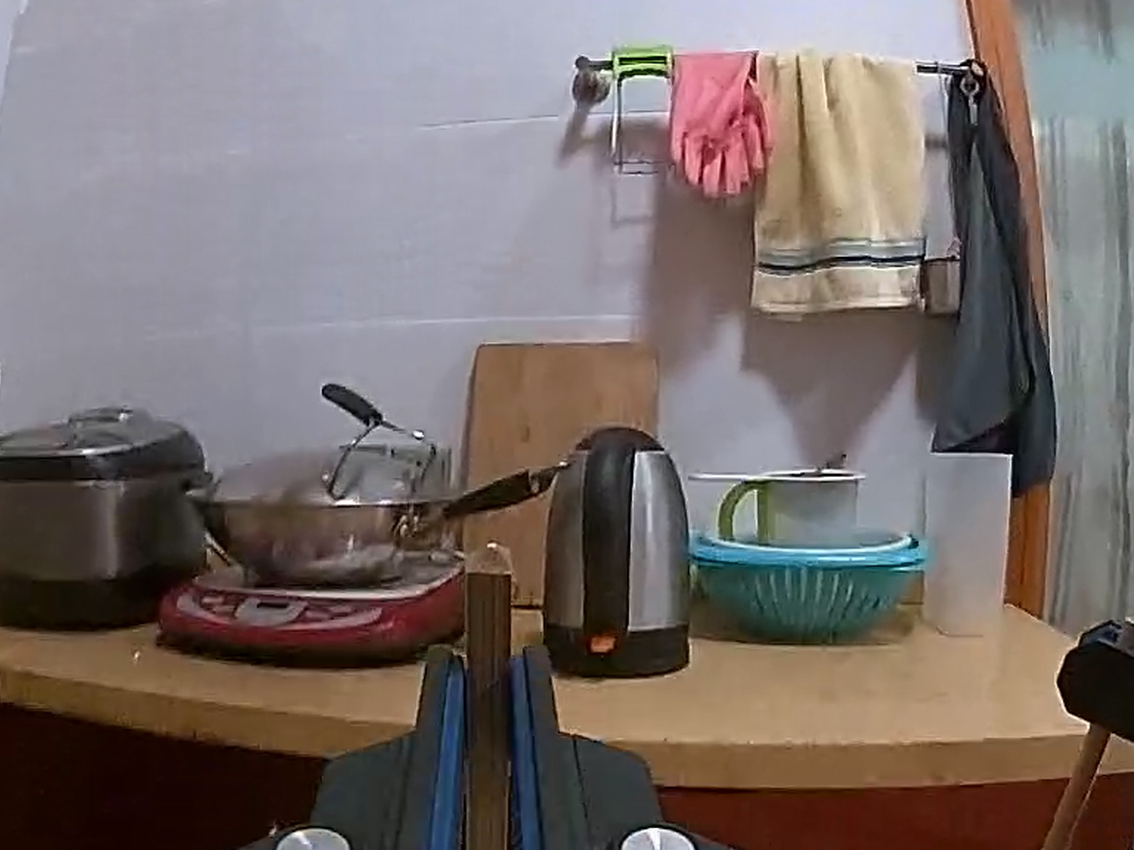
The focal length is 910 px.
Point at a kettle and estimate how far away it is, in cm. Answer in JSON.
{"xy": [614, 527], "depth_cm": 81.9}
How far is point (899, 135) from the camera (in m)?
1.07
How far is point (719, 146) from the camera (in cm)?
108.5
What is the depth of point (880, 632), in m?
0.99
